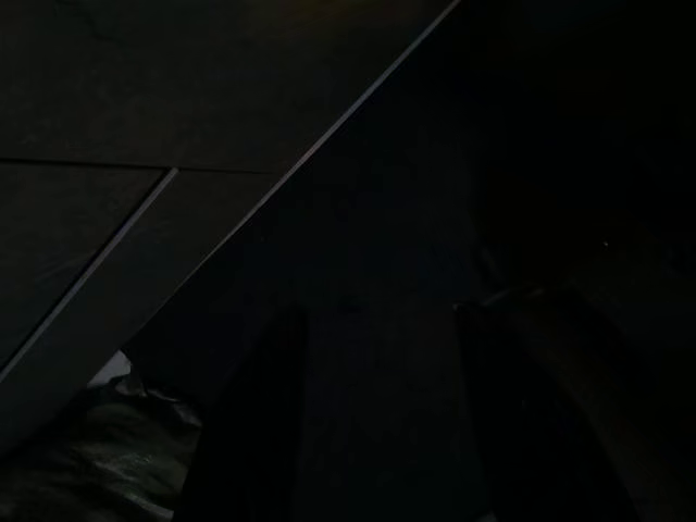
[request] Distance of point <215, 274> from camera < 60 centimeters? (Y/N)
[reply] N
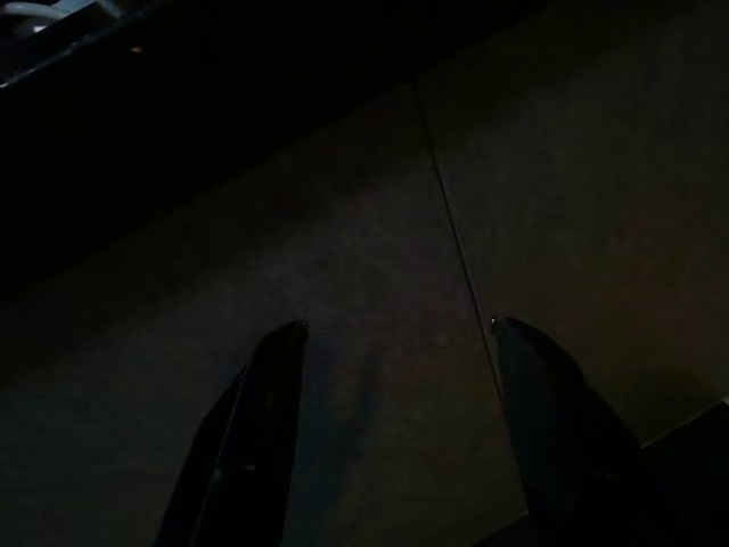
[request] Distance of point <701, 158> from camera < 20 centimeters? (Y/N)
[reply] N
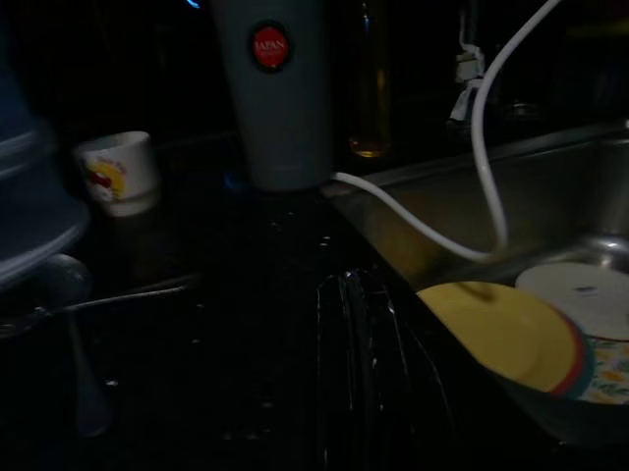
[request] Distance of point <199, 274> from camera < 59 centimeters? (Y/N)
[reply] Y
